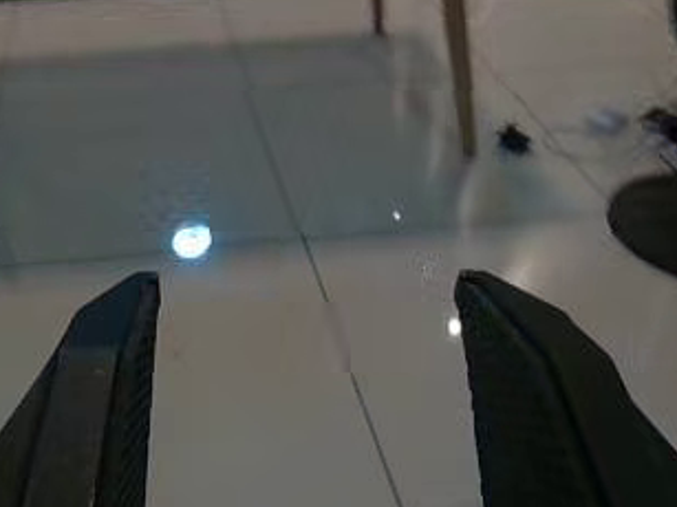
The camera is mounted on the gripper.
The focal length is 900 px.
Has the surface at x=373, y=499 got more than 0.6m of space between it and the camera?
yes
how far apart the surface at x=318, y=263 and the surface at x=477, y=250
I get 0.26m.
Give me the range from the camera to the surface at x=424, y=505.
Estimated at 1.09m.
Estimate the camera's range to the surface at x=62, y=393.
Close to 0.08m.
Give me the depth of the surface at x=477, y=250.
Maybe 1.48m.
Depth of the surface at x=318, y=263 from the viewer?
It's roughly 1.42m from the lens.
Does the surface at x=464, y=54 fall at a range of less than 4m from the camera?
yes
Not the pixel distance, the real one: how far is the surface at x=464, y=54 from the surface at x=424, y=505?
Around 0.82m, point to point.
